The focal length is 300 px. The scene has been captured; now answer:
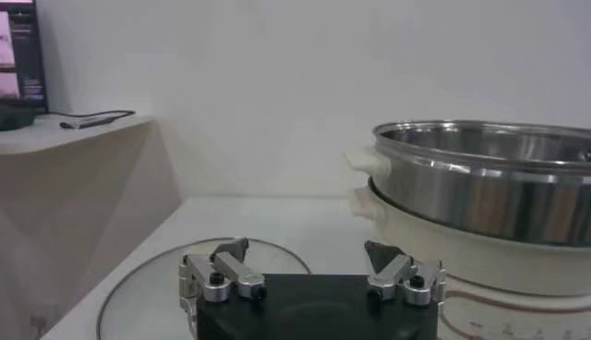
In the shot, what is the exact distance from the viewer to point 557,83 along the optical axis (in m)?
0.653

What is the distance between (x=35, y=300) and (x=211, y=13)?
3.293ft

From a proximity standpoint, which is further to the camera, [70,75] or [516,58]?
[70,75]

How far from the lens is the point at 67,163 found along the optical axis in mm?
781

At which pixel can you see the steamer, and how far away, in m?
(481, 186), 0.273 m

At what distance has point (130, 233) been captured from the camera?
0.830 m

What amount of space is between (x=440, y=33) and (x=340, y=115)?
270 mm

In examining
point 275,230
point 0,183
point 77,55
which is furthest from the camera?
point 0,183

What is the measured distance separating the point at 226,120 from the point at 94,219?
47.4 cm

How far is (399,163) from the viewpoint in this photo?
335mm

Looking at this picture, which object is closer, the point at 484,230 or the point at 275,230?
the point at 484,230

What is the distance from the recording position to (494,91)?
2.194 feet

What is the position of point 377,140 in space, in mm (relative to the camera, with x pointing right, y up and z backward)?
(102, 38, -386)

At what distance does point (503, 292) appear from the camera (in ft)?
0.959

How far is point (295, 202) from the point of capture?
0.724 m

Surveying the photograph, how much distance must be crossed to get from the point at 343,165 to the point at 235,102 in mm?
297

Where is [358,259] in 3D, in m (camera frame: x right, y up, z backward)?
(0.103, -0.146, -0.506)

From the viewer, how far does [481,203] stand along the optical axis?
0.907 ft
